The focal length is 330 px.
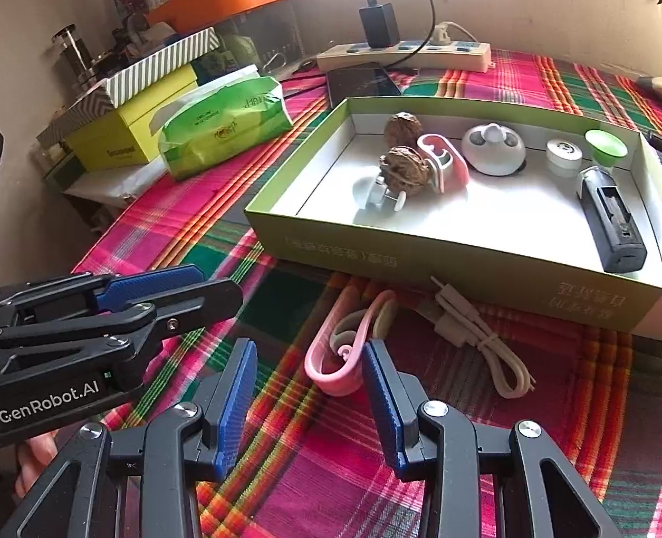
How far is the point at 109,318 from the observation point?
9.1 cm

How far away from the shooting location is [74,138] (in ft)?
1.303

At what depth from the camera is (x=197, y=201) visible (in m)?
0.258

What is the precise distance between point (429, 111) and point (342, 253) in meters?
0.143

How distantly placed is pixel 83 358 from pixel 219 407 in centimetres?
4.0

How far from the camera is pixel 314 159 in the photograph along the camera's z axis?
0.210 meters

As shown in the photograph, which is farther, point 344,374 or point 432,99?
point 432,99

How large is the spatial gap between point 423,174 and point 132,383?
0.568 ft

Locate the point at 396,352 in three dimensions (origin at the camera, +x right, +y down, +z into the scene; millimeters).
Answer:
(28, 35, 134)

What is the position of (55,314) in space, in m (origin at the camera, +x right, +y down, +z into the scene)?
(-0.129, 0.022, 0.112)

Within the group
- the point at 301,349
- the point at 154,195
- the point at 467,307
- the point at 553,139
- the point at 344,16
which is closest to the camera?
the point at 467,307

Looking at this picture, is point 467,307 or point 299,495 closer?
point 299,495

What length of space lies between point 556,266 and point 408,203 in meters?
0.104

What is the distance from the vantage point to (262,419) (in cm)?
12.7

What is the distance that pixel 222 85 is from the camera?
258mm

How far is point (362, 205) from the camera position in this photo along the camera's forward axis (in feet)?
0.599

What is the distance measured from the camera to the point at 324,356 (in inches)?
5.13

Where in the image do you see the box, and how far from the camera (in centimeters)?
(466, 269), 12.3 centimeters

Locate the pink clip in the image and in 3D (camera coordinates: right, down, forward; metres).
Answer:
(339, 355), at (0.004, 0.034, 0.123)
